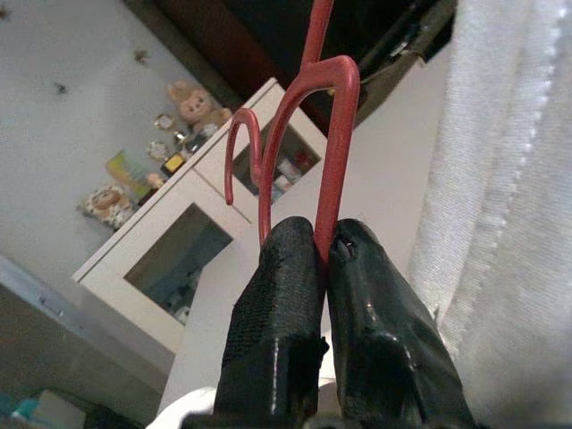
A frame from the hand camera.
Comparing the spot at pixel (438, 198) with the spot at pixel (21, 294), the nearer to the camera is the spot at pixel (438, 198).
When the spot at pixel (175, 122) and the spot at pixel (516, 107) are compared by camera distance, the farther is the spot at pixel (175, 122).
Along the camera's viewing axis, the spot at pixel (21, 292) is 1054 mm out.
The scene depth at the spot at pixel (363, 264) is 72 mm.
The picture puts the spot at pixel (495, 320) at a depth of 92 mm.
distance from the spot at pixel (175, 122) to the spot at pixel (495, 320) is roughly 1183 mm
